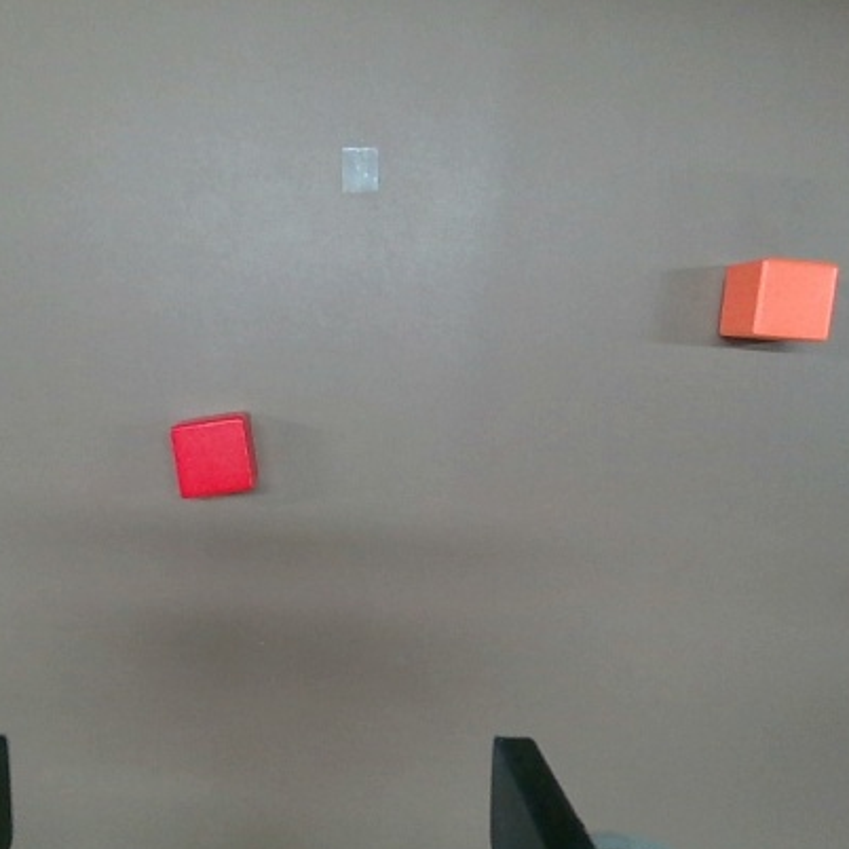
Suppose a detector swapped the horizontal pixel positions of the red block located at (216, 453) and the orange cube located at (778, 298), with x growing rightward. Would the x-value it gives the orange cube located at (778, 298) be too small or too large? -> Too small.
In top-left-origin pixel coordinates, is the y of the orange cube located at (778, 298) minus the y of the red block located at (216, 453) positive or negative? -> Negative.
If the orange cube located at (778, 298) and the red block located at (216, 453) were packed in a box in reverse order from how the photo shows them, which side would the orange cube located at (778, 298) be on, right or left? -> Left.
